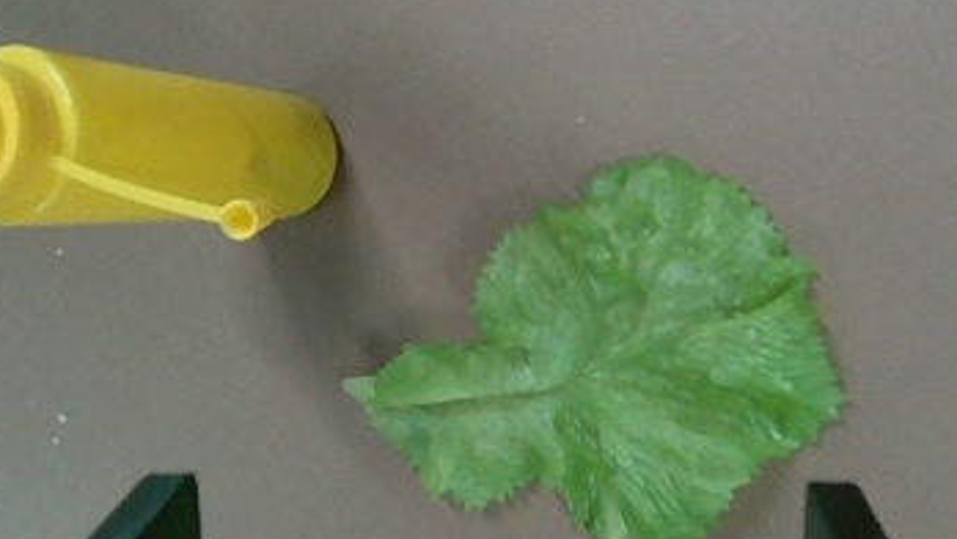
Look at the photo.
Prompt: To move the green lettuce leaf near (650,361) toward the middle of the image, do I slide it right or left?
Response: Left.

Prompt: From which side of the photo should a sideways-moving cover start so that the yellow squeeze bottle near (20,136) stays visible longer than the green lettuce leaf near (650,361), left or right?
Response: Right.

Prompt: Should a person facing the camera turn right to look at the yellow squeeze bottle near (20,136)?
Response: Yes.

